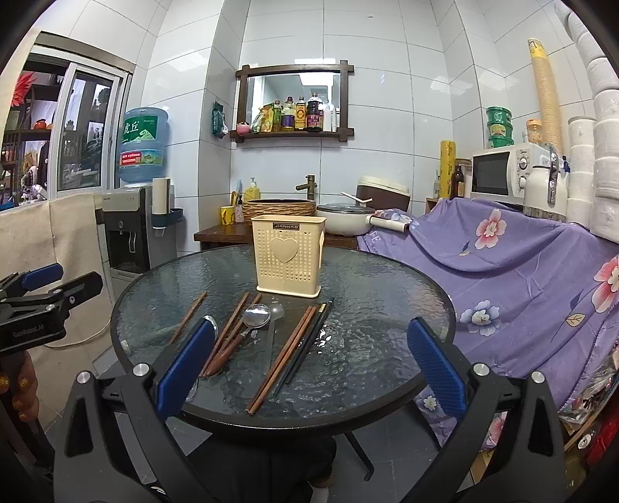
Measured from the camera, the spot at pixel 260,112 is 131 cm away.
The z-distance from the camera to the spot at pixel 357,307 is 45 cm.
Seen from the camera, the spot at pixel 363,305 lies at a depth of 46 cm.
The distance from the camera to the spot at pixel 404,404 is 23 cm.
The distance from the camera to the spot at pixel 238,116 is 137 cm.
